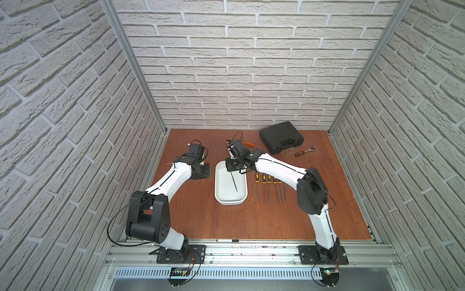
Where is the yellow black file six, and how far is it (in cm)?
(264, 179), 98.3 cm
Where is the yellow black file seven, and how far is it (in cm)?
(257, 175), 99.3 cm
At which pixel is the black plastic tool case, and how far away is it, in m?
(277, 138), 1.127 m
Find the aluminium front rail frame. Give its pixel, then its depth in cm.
(231, 260), 76.3 cm
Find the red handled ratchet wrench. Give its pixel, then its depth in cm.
(300, 153), 109.8 cm
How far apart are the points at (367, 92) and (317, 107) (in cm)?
26.4
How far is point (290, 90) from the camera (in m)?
1.038
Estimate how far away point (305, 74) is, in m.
0.956
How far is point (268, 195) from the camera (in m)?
0.928
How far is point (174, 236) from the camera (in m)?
0.591
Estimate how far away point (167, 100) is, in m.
1.086
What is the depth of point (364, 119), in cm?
94.9
